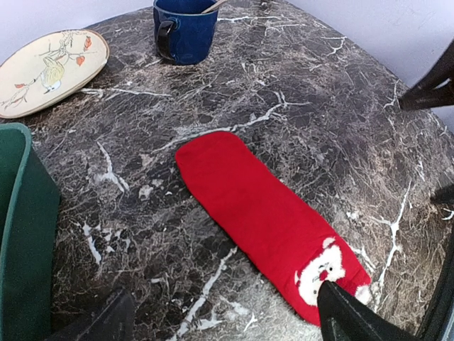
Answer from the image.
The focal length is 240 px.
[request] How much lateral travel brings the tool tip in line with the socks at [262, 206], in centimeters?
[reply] For the socks at [262, 206]: 4 cm to the right.
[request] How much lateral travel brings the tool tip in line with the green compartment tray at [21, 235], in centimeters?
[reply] For the green compartment tray at [21, 235]: 14 cm to the left.
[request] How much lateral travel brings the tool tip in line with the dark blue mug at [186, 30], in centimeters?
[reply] For the dark blue mug at [186, 30]: 5 cm to the left.
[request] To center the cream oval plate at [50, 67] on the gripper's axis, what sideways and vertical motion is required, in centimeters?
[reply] The in-plane displacement from the gripper axis to the cream oval plate at [50, 67] amounts to 26 cm to the left and 11 cm up.
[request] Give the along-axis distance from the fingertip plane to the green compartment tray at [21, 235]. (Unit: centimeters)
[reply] Estimated 3 cm.
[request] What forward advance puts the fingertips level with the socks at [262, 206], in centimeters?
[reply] Looks like 13 cm.
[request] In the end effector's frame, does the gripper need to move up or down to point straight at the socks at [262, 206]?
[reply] To aim directly at the socks at [262, 206], the end effector must shift, in its own frame, down.
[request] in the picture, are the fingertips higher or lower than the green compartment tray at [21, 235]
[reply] In the picture, the fingertips appear lower than the green compartment tray at [21, 235].
